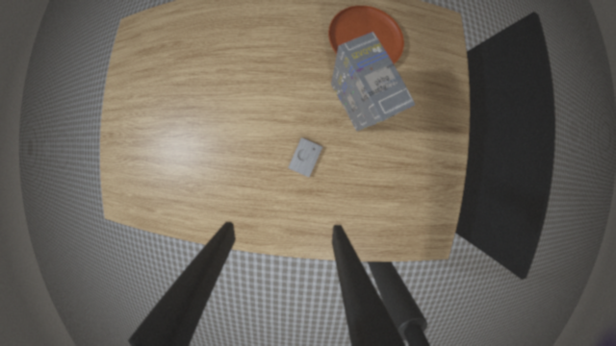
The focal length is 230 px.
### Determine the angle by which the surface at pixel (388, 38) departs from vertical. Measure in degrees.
90 deg

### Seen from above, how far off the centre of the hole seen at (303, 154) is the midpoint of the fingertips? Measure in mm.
41 millimeters

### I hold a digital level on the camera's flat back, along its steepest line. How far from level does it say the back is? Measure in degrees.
7 deg

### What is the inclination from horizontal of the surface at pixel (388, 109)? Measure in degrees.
0 deg

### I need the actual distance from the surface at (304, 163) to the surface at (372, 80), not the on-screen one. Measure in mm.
220 millimeters

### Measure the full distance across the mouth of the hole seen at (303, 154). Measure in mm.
22 millimeters

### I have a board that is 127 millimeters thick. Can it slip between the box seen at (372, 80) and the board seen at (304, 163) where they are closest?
no

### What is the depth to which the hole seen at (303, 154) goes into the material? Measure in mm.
4 millimeters

